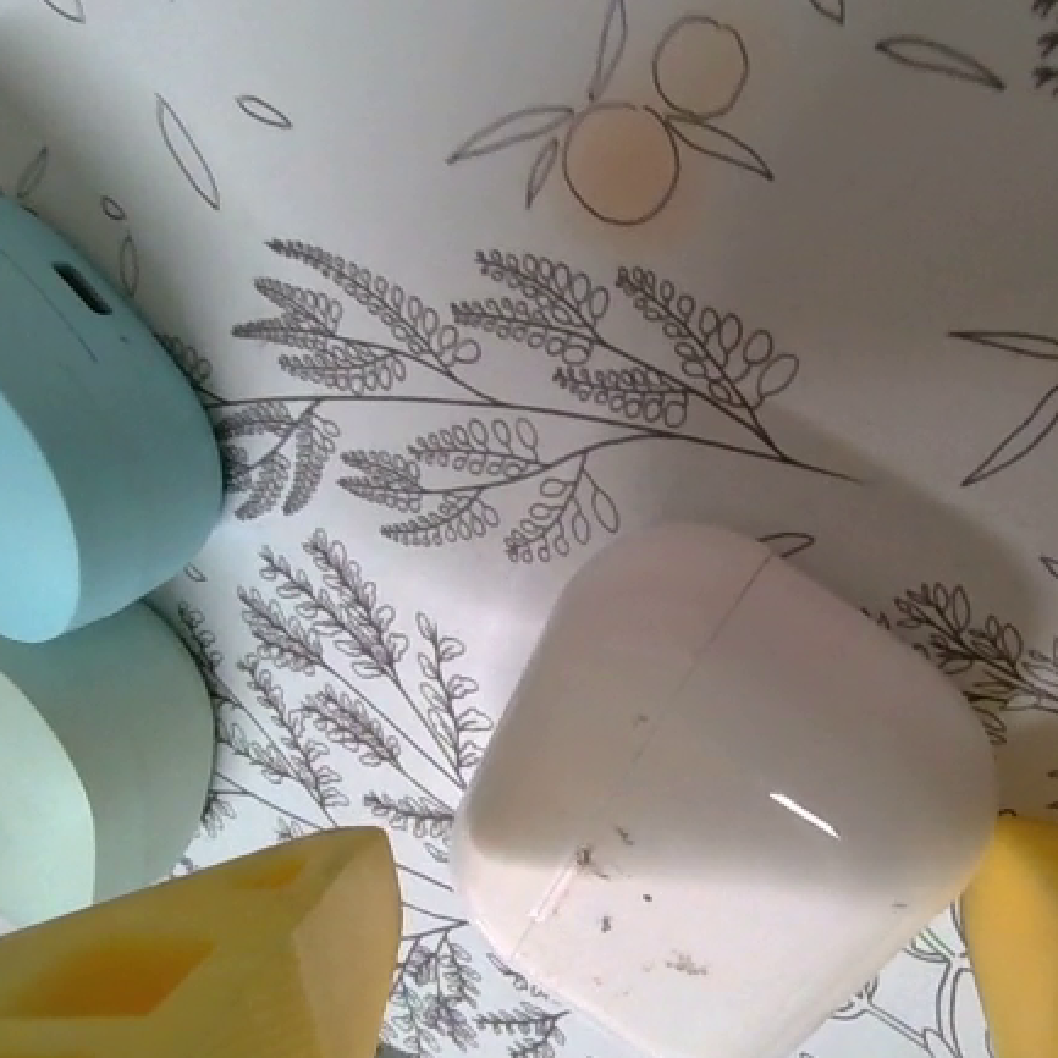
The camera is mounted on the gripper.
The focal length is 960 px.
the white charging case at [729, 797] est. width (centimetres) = 4.2
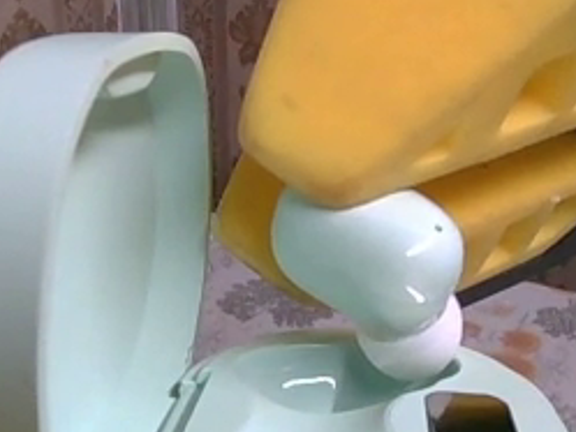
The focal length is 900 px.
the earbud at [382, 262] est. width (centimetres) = 1.7
